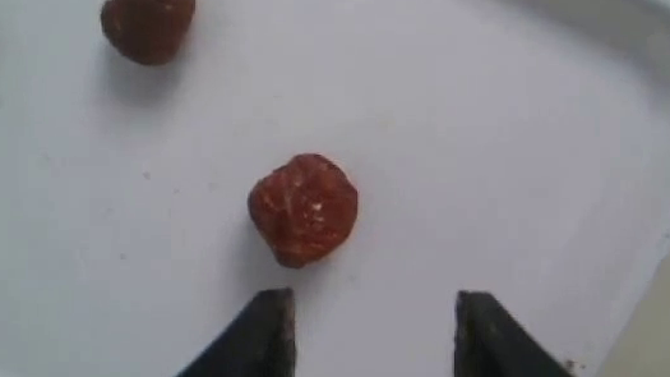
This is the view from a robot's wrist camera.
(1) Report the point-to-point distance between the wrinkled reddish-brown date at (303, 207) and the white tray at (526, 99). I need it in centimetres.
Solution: 6.3
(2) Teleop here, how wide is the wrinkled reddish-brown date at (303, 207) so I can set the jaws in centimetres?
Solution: 2.4
